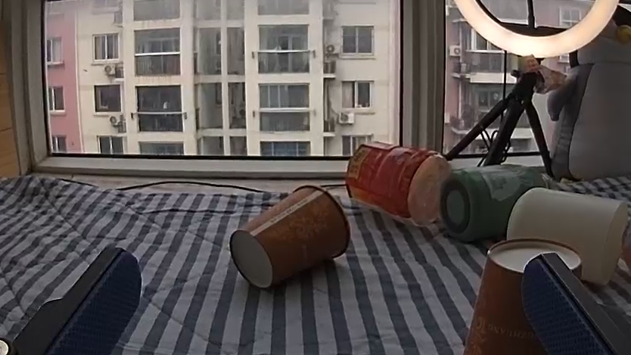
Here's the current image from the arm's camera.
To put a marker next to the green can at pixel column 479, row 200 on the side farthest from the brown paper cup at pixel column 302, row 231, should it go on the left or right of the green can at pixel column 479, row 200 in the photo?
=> right
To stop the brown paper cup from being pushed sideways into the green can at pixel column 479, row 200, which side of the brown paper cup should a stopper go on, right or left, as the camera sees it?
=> right
